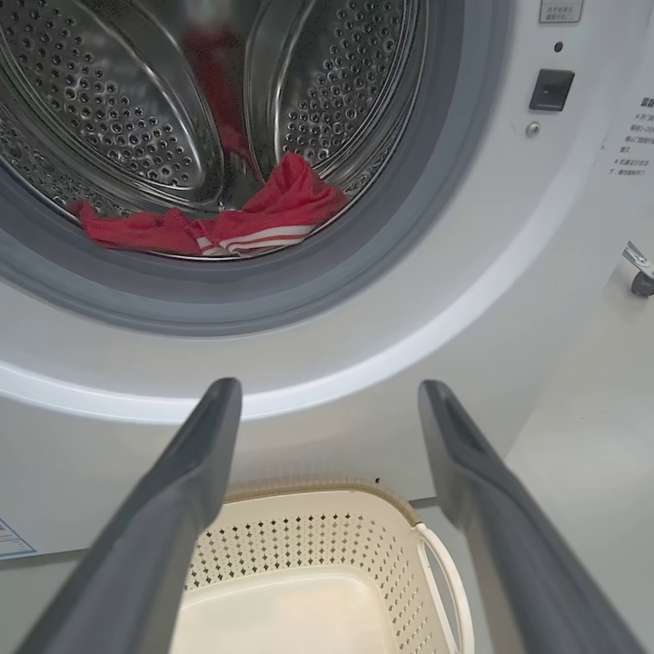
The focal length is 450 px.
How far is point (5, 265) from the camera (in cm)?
23.5
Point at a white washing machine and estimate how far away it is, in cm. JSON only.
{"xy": [22, 348], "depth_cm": 27.5}
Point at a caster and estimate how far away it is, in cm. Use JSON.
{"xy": [643, 287], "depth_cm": 85.4}
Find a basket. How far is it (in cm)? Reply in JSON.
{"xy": [308, 579], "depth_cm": 44.4}
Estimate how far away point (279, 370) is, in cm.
33.7
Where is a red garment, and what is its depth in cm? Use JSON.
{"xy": [296, 203], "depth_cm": 33.1}
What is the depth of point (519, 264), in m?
0.292
